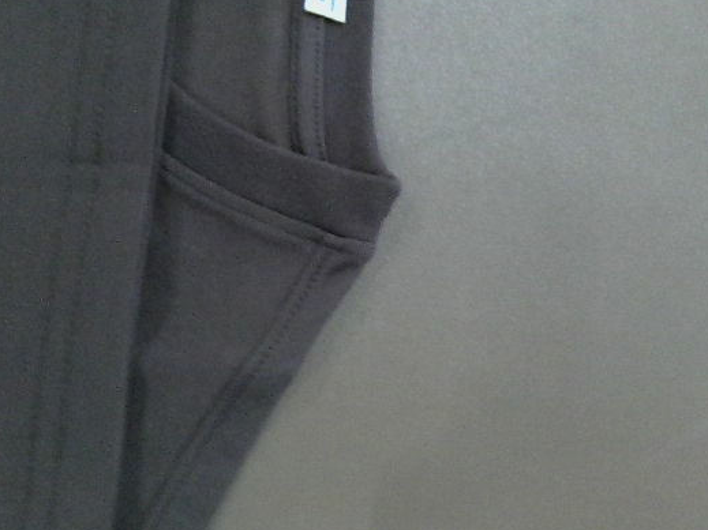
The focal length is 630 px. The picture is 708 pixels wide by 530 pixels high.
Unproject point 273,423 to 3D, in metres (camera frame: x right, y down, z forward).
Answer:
(-0.022, 0.044, 0.174)

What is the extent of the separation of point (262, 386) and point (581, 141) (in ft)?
0.395

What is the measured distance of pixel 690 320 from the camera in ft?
0.642

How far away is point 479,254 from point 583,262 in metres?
0.033

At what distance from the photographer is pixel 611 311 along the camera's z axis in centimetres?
19.2

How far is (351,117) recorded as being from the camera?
179 mm

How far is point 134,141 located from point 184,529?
0.104 meters

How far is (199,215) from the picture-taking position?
0.564ft

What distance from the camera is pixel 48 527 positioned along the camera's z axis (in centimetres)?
16.1

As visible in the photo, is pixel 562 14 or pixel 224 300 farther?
pixel 562 14

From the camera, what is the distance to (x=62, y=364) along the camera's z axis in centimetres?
16.4

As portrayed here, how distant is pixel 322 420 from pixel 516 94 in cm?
11.2

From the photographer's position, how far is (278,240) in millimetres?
174

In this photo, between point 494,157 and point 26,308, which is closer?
point 26,308

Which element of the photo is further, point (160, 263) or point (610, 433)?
point (610, 433)

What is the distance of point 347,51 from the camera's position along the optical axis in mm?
180

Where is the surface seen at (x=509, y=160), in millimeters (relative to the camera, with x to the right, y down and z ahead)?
(47, -31, 188)

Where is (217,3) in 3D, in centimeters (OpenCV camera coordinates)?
(-3.7, -7.2, 17.4)

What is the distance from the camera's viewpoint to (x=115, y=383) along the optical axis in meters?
0.166

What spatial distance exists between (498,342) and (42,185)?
0.132m

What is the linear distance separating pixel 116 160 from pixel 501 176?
108mm
